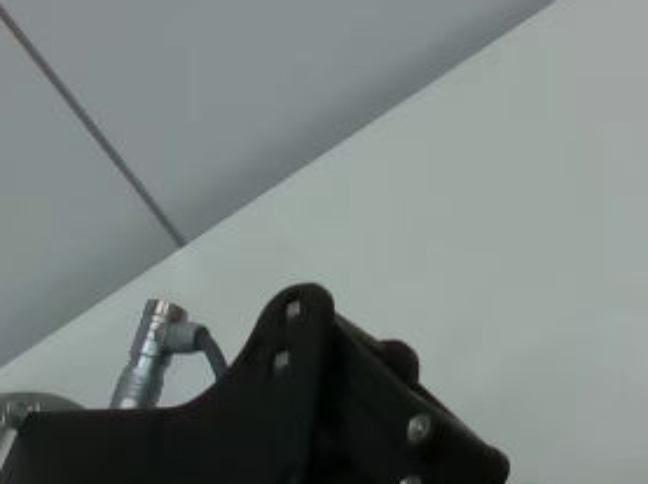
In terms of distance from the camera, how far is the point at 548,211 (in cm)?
58.8

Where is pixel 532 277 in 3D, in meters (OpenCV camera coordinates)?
(0.083, 0.014, 0.566)

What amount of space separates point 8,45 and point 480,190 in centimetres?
22.5

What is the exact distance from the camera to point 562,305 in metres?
0.546

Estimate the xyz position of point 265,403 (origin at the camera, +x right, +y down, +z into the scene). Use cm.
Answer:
(-0.9, 2.5, 21.5)

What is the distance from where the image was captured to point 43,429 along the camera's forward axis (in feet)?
0.879

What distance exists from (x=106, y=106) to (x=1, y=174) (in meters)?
0.061

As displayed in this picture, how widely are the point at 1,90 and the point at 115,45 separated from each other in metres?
0.057

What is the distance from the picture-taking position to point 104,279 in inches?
28.65

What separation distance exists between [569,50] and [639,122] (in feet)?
0.245

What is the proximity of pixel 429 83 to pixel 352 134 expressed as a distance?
0.155 feet

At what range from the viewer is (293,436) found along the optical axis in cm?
20.6

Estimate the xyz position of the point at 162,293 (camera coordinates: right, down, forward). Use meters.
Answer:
(-0.078, 0.025, 0.682)

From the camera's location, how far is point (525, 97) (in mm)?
650

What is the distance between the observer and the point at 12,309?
2.365ft

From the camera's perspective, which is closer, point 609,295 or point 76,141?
point 609,295

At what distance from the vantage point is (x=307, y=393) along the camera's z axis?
0.683ft

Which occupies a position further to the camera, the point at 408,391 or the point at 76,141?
the point at 76,141

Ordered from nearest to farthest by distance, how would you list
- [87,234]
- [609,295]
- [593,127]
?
[609,295], [593,127], [87,234]

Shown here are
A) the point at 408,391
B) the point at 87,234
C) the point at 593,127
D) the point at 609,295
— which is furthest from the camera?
the point at 87,234

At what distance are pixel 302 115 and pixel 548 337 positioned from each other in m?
0.221

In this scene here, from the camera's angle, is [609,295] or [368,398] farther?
[609,295]

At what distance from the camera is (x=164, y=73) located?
0.677 metres
